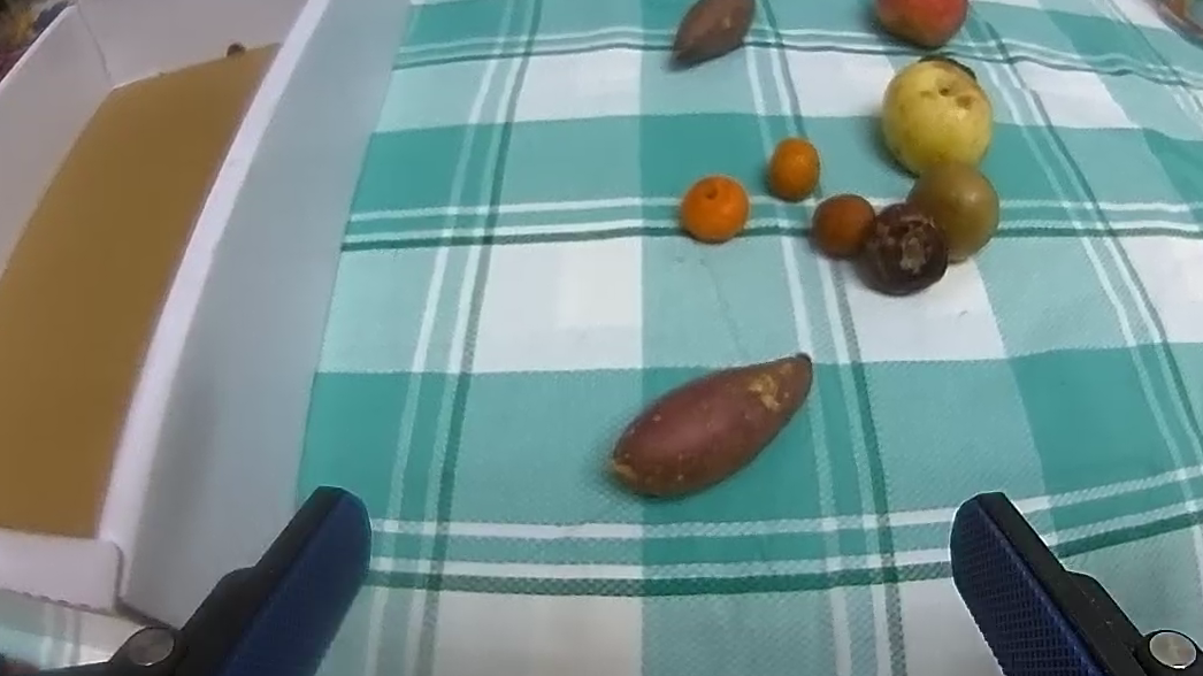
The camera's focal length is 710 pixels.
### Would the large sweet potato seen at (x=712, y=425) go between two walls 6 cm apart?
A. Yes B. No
A

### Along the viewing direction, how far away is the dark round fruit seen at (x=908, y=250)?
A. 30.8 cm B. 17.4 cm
A

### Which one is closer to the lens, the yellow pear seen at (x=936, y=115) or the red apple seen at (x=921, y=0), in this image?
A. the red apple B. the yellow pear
B

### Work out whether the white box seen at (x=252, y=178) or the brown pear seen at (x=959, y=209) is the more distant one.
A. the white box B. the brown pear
B

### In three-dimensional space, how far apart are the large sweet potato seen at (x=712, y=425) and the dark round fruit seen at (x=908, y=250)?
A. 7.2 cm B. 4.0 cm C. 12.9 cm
C

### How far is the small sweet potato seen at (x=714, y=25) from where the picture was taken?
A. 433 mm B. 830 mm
A

